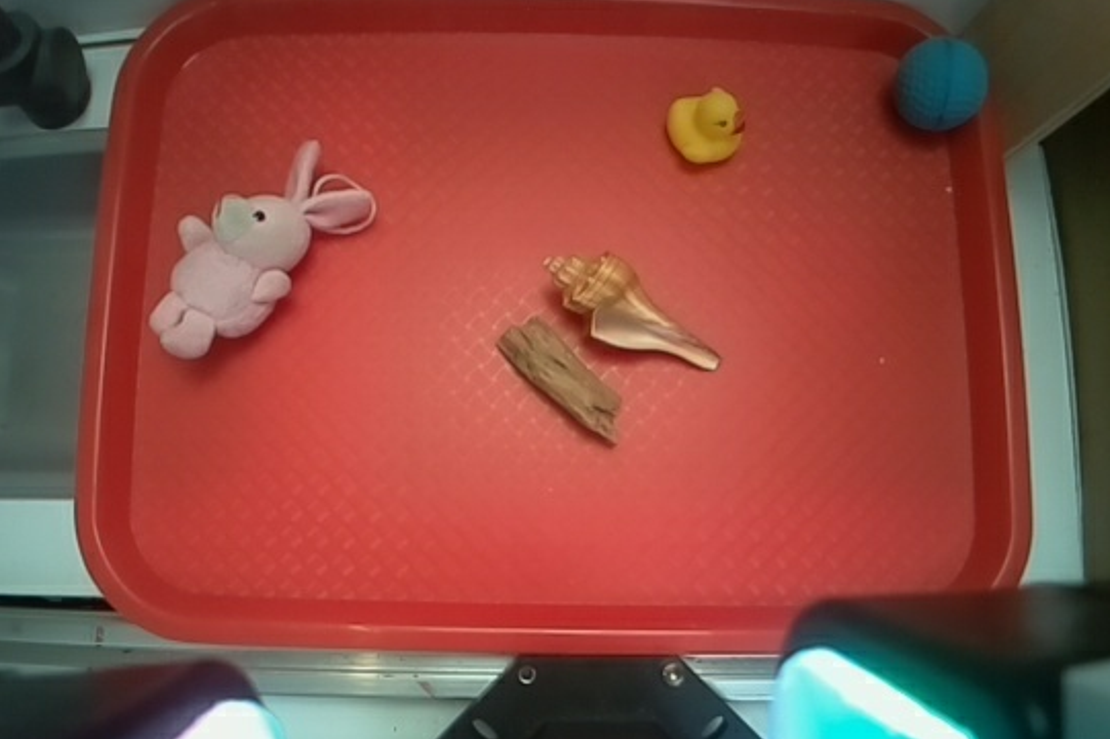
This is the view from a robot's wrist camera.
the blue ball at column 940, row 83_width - 0.040 m
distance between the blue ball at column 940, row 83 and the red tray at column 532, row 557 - 0.277 m
